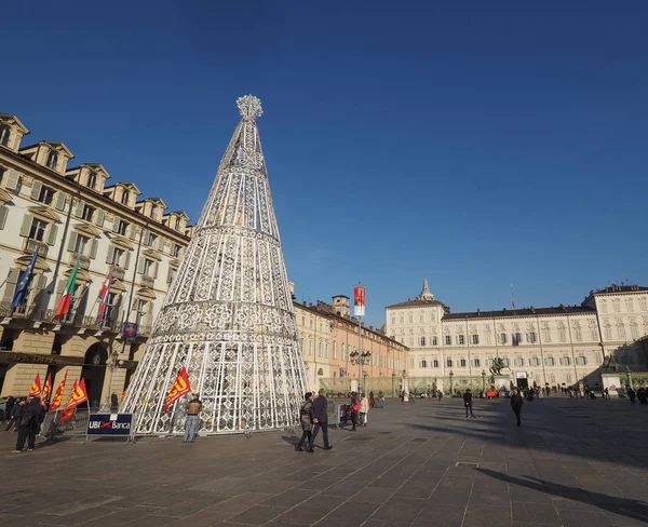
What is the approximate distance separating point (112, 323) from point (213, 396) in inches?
822

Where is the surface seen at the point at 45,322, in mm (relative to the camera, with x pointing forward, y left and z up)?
(24484, 17570, -3719)

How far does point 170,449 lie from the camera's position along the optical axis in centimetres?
1088

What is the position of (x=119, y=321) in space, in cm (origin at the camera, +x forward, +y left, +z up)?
(3059, 1616, -456)

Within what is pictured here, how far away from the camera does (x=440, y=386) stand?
158ft

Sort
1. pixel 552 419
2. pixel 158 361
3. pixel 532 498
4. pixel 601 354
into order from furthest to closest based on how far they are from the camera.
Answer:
pixel 601 354 → pixel 552 419 → pixel 158 361 → pixel 532 498

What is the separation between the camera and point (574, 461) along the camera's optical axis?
8891 mm

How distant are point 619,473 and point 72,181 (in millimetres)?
32812

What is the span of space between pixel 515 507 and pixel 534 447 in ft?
21.4

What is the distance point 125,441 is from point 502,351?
80882mm

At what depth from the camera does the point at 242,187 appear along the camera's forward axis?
49.5 feet

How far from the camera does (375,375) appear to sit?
64.8 meters

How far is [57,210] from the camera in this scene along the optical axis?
26.8 m

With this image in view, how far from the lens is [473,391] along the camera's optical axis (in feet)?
165

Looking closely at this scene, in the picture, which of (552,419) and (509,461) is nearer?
(509,461)

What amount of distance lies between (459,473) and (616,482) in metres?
2.68

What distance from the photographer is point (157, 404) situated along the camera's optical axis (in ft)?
42.2

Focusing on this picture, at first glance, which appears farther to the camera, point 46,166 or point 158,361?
point 46,166

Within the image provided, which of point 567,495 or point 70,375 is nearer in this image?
point 567,495

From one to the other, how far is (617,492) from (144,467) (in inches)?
359

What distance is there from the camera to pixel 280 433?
14.1 meters

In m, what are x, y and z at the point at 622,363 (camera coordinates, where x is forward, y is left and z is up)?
(69.19, -53.31, -17.83)

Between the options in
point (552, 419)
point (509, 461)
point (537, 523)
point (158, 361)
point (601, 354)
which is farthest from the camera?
point (601, 354)
